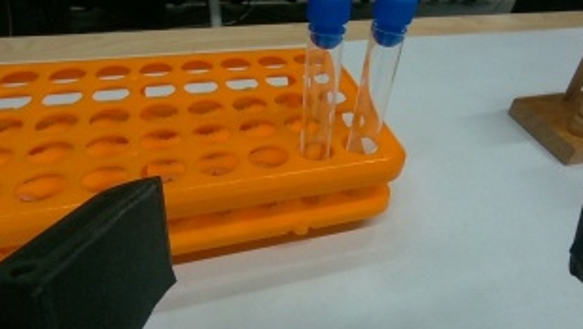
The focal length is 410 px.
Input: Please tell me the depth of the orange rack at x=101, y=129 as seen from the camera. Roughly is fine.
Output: about 8 inches
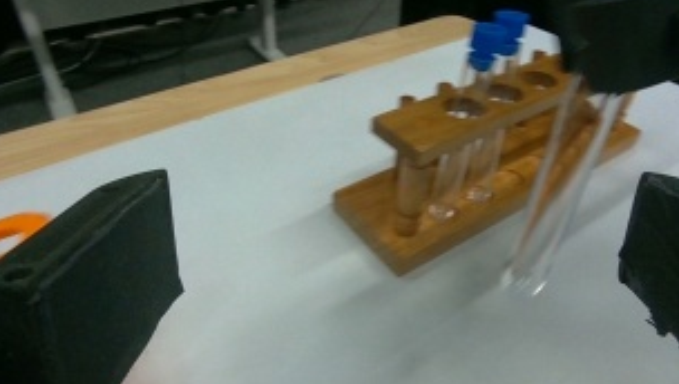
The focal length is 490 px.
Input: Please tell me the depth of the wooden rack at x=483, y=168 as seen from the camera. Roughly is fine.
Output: about 11 inches
